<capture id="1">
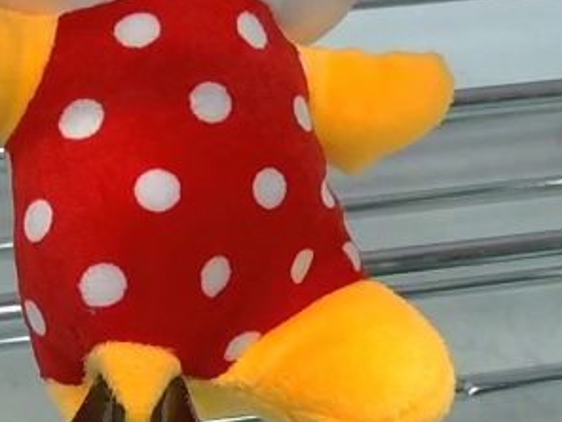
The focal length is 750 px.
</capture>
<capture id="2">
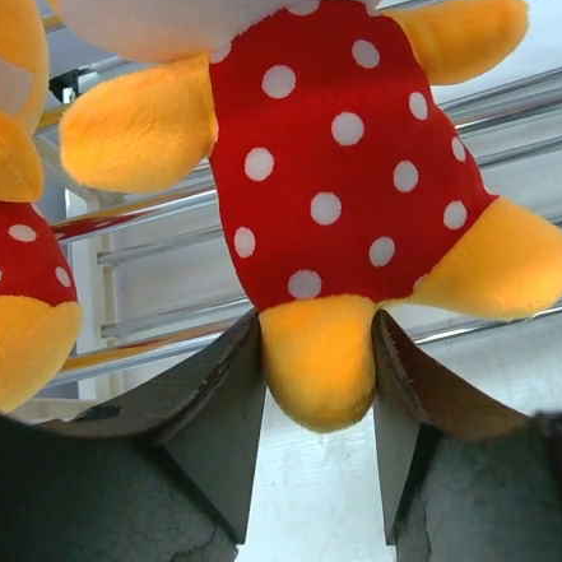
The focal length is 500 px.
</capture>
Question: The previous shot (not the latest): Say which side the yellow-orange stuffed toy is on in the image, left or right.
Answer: left

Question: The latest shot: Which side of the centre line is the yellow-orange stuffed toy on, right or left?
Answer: left

